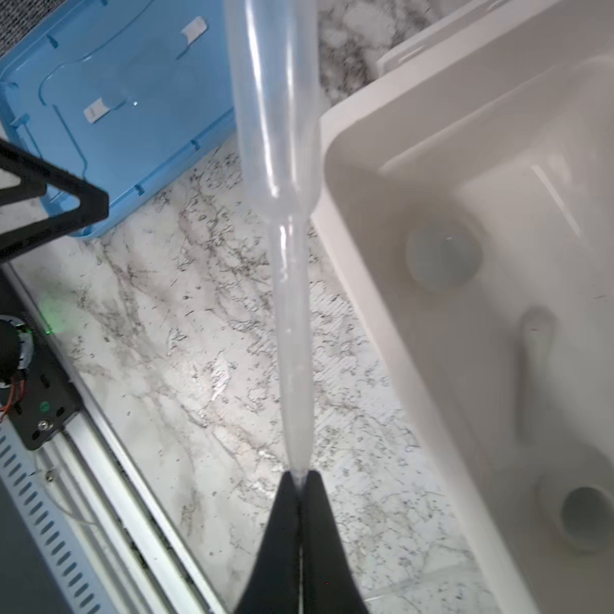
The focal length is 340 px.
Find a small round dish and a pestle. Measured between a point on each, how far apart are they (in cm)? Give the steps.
Small round dish: at (443, 255), depth ≈ 32.1 cm
Pestle: at (532, 361), depth ≈ 30.1 cm
Offset in the image plane ≈ 11.4 cm
Depth offset = 32.1 - 30.1 = 2.0 cm
Total distance = √(offset in the image plane² + depth offset²) = √(11.4² + 2.0²) = 11.6 cm
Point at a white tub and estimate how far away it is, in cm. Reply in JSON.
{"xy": [357, 175], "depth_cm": 20.7}
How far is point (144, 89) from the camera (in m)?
0.380
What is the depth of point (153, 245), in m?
0.365
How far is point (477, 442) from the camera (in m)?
0.300
